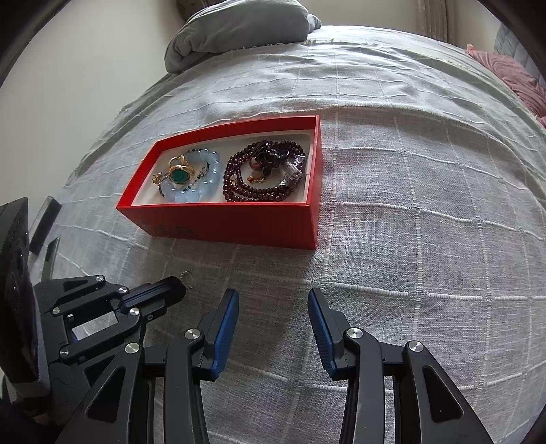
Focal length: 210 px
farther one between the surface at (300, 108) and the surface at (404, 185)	the surface at (300, 108)
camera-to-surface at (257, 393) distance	11.7 cm
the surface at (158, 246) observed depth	19.7 cm
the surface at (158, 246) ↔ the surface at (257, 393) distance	16.8 cm
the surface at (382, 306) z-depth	12.4 cm
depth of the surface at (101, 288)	12.2 cm
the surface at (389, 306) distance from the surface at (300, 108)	24.6 cm
